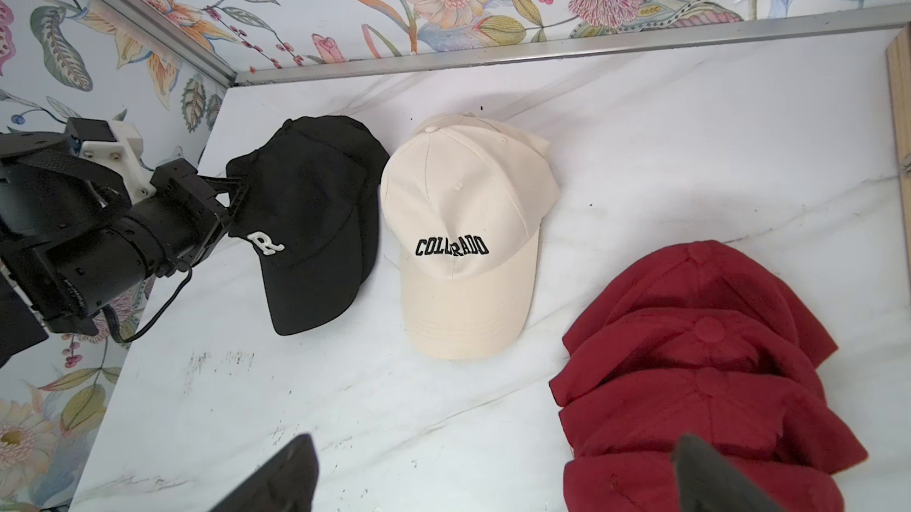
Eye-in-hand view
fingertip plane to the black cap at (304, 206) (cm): 36.8
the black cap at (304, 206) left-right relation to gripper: left
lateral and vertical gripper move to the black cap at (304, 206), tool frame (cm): 24.0 left, then 7.0 down
